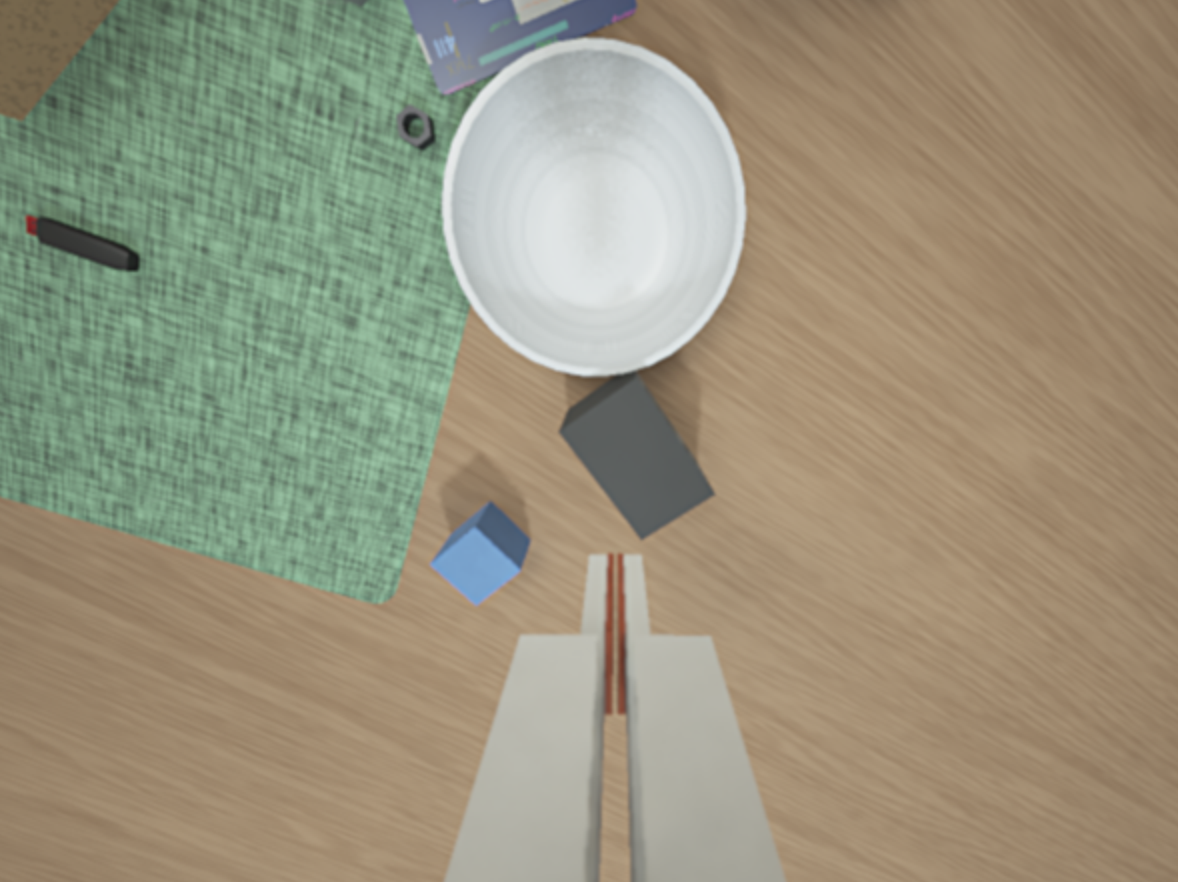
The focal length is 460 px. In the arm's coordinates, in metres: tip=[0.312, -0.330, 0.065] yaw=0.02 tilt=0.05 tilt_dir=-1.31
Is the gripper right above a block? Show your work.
Block: pixel (635, 455)
Going straight down, the gripper lands at: (613, 492)
Offset right in the image: about 0.008 m
Offset up in the image: about 0.017 m
Image right, in the arm's axes = (cos(yaw), sin(yaw)) = (cos(0.02), sin(0.02)) = (1.000, 0.020)
Image up, in the arm's axes = (-sin(yaw), cos(yaw)) = (-0.020, 1.000)
Move = offset right * image right + offset up * image up = 0.008 * (1.000, 0.020) + 0.017 * (-0.020, 1.000) = (0.008, 0.017) m
Goal = tip + move = (0.312, -0.330) + (0.008, 0.017) = (0.320, -0.313) m
Distance to move = sqrt(0.008^2 + 0.017^2) = 0.019 m
Lined up (within 0.02 m)? 0.019 < 0.02, so yes
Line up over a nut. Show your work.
Nut: pixel (405, 127)
Going straight down, the gripper lands at: (613, 492)
Offset right in the image: about -0.087 m
Offset up in the image: about 0.147 m
Image right, in the arm's axes = (cos(yaw), sin(yaw)) = (cos(0.02), sin(0.02)) = (1.000, 0.020)
Image up, in the arm's axes = (-sin(yaw), cos(yaw)) = (-0.020, 1.000)
Move = offset right * image right + offset up * image up = -0.087 * (1.000, 0.020) + 0.147 * (-0.020, 1.000) = (-0.090, 0.145) m
Goal = tip + move = (0.312, -0.330) + (-0.090, 0.145) = (0.222, -0.185) m
Distance to move = sqrt((-0.090)^2 + 0.145^2) = 0.171 m
Lined up already (within 0.02 m)? 0.171 >= 0.02, so no
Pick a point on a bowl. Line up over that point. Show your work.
Bowl: pixel (593, 207)
Going straight down, the gripper lands at: (613, 492)
Offset right in the image: about -0.010 m
Offset up in the image: about 0.118 m
Image right, in the arm's axes = (cos(yaw), sin(yaw)) = (cos(0.02), sin(0.02)) = (1.000, 0.020)
Image up, in the arm's axes = (-sin(yaw), cos(yaw)) = (-0.020, 1.000)
Move = offset right * image right + offset up * image up = -0.010 * (1.000, 0.020) + 0.118 * (-0.020, 1.000) = (-0.012, 0.118) m
Goal = tip + move = (0.312, -0.330) + (-0.012, 0.118) = (0.300, -0.212) m
Distance to move = sqrt((-0.012)^2 + 0.118^2) = 0.119 m
Lined up already (within 0.02 m)? 0.119 >= 0.02, so no
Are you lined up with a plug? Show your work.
Plug: pixel (83, 243)
Going straight down, the gripper lands at: (613, 492)
Offset right in the image: about -0.230 m
Offset up in the image: about 0.102 m
Image right, in the arm's axes = (cos(yaw), sin(yaw)) = (cos(0.02), sin(0.02)) = (1.000, 0.020)
Image up, in the arm's axes = (-sin(yaw), cos(yaw)) = (-0.020, 1.000)
Move = offset right * image right + offset up * image up = -0.230 * (1.000, 0.020) + 0.102 * (-0.020, 1.000) = (-0.232, 0.097) m
Goal = tip + move = (0.312, -0.330) + (-0.232, 0.097) = (0.080, -0.233) m
Distance to move = sqrt((-0.232)^2 + 0.097^2) = 0.251 m
Lined up (within 0.02 m)? 0.251 >= 0.02, so no
